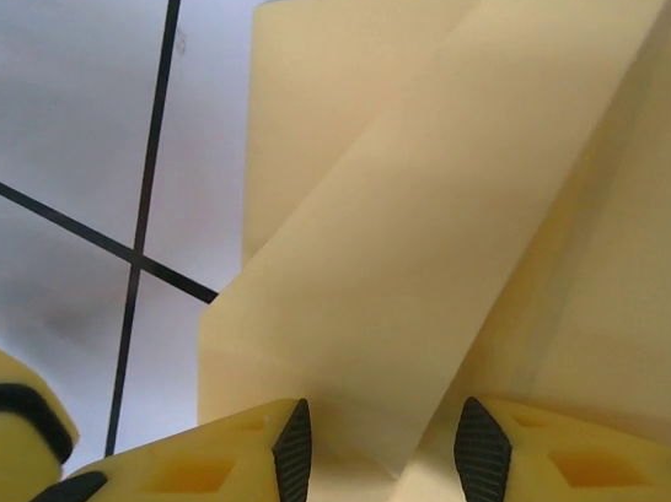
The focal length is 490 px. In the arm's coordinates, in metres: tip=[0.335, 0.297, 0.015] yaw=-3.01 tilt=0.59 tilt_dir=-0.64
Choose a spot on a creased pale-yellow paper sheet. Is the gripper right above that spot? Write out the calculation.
Creased pale-yellow paper sheet: pixel (403, 189)
Going straight down, the gripper lands at: (391, 422)
Offset right in the picture ≈ 0.005 m
Offset up in the picture ≈ 0.044 m
Picture right, in the arm's axes = (cos(yaw), sin(yaw)) = (cos(-3.01), sin(-3.01)) = (-0.991, -0.131)
Picture up, in the arm's axes = (-sin(yaw), cos(yaw)) = (0.131, -0.991)
Move = offset right × picture right + offset up × picture up = 0.005 × (-0.991, -0.131) + 0.044 × (0.131, -0.991) = (0.001, -0.044) m
Goal = tip + move = (0.335, 0.297) + (0.001, -0.044) = (0.336, 0.253) m
Distance to move = √(0.001² + (-0.044)²) = 0.044 m
Lined up (within 0.02 m)? 0.044 ≥ 0.02, so no
